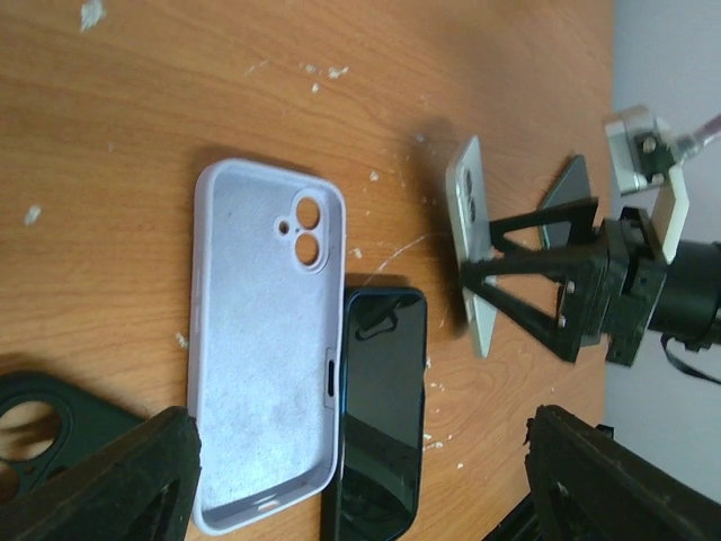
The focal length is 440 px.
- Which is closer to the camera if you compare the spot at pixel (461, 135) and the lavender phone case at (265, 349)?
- The lavender phone case at (265, 349).
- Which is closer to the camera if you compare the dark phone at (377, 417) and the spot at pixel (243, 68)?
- The spot at pixel (243, 68).
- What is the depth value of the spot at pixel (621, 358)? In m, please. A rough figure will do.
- 0.24 m.
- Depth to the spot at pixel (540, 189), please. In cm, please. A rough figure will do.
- 45 cm.
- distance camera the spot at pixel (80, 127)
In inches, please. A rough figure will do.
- 6 in.
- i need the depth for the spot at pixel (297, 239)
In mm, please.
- 215 mm.
